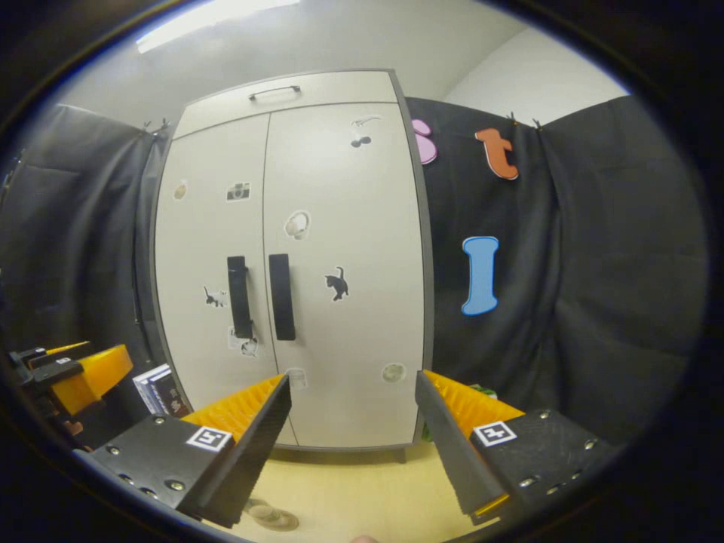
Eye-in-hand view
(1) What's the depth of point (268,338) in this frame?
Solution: About 14.4 inches
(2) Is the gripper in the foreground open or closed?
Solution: The gripper is open.
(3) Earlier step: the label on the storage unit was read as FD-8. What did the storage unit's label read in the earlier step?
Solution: FD-8
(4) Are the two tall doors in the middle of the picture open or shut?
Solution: Shut
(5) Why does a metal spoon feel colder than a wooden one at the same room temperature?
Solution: Metal conducts heat away from your hand faster than wood does.
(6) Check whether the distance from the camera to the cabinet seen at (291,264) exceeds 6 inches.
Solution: Yes
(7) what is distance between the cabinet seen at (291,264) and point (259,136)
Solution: About 11.1 inches
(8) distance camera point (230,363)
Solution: About 14.3 inches
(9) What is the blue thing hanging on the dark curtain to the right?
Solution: A letter I
